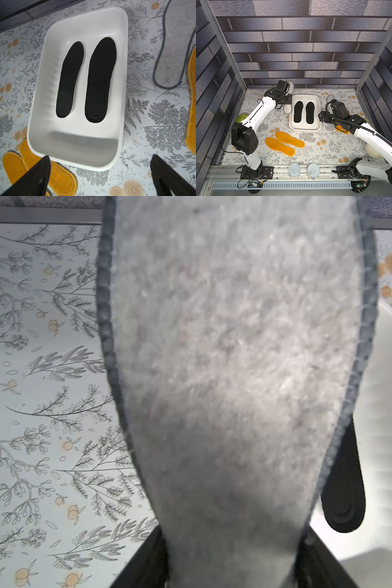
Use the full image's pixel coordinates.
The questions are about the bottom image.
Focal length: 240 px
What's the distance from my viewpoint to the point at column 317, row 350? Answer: The depth is 0.058 metres.
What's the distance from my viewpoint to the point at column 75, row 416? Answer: The depth is 0.301 metres.
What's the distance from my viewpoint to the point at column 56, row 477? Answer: The depth is 0.288 metres.
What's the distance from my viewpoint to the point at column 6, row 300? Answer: The depth is 0.321 metres.
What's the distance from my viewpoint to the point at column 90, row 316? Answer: The depth is 0.324 metres.
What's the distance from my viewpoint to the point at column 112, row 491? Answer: The depth is 0.288 metres.
